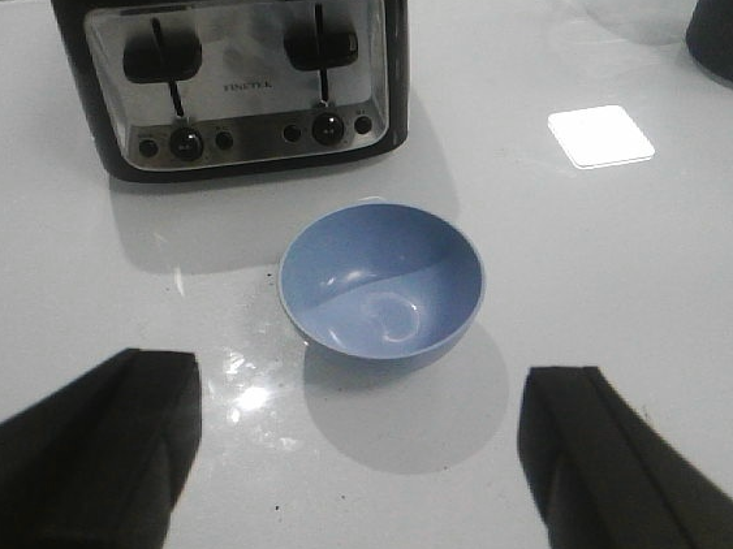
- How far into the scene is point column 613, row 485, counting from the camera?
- I'd say 8.0 centimeters.
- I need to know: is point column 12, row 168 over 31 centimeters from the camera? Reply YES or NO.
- YES.
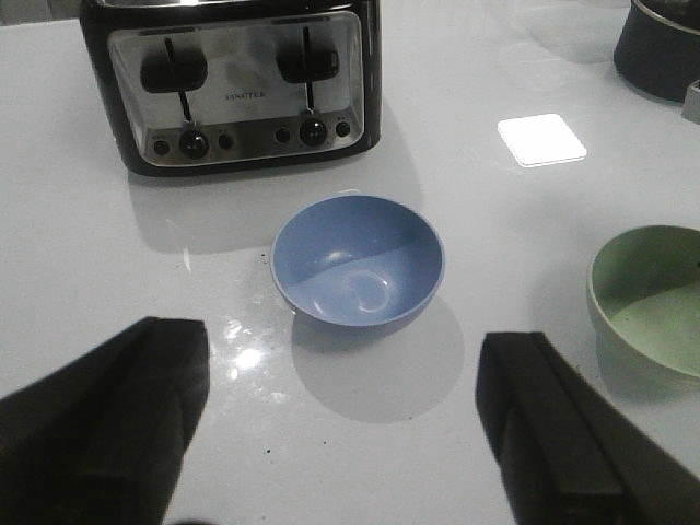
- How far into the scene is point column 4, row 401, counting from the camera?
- I'd say 7.8 centimeters.
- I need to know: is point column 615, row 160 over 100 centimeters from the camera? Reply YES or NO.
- NO.
